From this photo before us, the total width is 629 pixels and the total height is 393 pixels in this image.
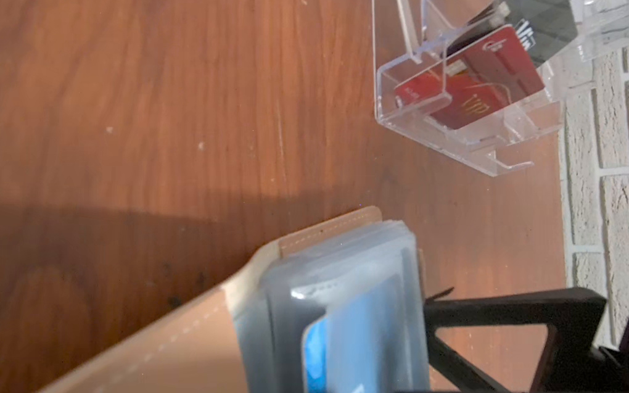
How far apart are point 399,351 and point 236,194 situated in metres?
0.071

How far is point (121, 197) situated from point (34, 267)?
2.0 centimetres

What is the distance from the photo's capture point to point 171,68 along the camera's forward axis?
0.331ft

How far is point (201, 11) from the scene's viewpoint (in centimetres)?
10.9

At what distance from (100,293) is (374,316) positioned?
0.239ft

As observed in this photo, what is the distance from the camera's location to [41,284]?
78mm

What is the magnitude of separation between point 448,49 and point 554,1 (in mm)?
58

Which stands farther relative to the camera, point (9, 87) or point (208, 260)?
point (208, 260)

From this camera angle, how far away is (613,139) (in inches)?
26.95

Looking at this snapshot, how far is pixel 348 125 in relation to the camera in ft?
0.531

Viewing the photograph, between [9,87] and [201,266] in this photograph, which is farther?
[201,266]

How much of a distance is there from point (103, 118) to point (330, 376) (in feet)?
0.249

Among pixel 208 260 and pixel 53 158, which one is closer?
pixel 53 158

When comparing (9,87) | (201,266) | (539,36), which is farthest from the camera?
(539,36)

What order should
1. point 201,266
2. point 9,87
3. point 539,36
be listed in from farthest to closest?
point 539,36
point 201,266
point 9,87

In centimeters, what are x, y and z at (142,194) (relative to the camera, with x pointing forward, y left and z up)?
(9.3, 3.8, 0.0)

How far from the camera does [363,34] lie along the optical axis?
0.177m

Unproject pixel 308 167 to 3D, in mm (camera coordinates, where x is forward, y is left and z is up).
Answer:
(140, 2, 9)

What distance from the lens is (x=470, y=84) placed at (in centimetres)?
19.8

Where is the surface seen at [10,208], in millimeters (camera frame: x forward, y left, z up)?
(75, 54, -2)

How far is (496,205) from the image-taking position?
0.334 metres

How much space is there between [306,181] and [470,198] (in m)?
0.176

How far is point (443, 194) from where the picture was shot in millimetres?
240
